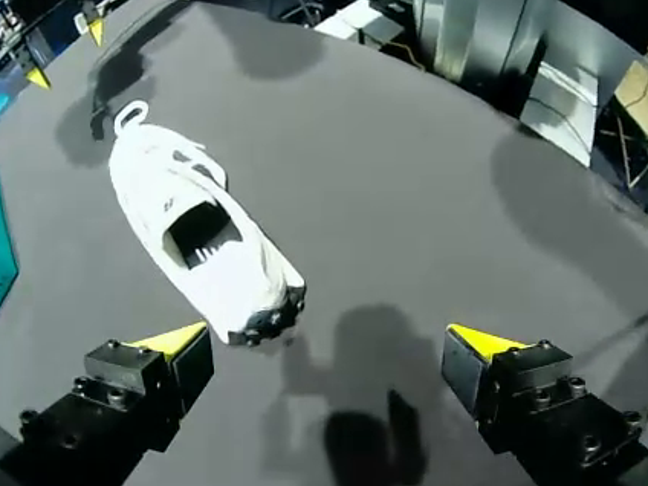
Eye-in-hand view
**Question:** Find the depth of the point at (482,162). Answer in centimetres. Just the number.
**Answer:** 32.8

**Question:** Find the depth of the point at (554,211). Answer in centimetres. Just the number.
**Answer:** 29.8

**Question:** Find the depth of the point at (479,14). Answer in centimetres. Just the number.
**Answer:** 47.8

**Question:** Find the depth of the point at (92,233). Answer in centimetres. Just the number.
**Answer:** 33.5

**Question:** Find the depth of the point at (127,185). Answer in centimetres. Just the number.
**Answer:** 25.6

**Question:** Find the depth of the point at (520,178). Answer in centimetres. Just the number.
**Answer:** 31.7

